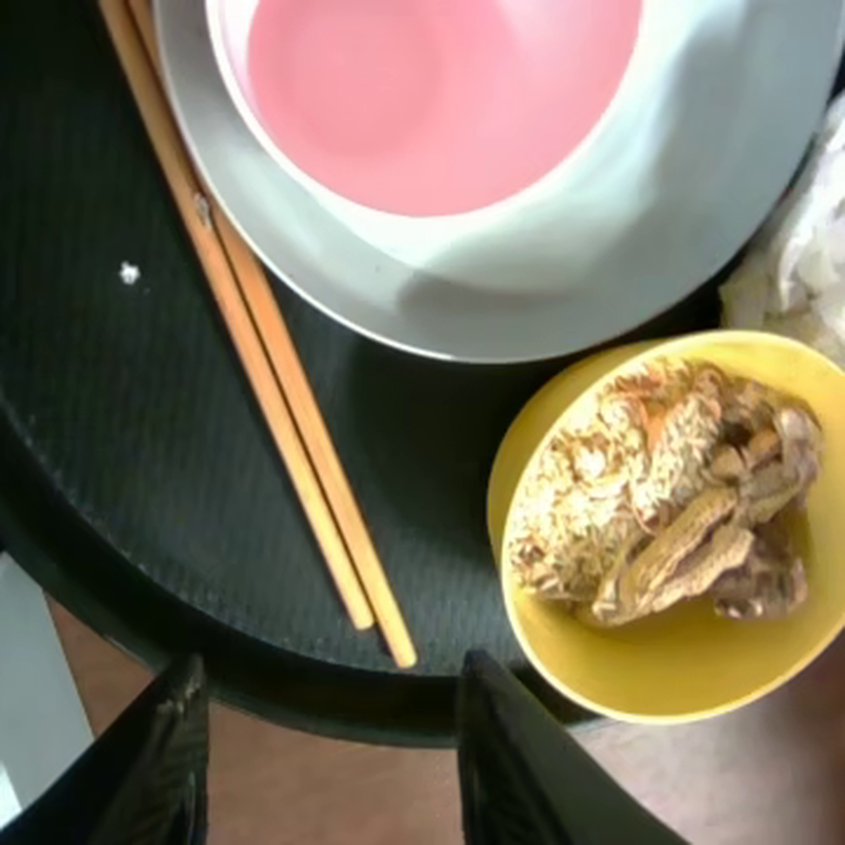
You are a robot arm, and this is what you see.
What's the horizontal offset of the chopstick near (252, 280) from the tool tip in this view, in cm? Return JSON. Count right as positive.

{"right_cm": -2.4}

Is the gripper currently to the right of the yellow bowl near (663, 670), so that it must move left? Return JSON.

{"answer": false}

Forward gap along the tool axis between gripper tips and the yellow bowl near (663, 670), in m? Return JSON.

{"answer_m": 0.113}

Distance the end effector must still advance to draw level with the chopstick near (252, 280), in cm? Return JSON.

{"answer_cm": 14.3}

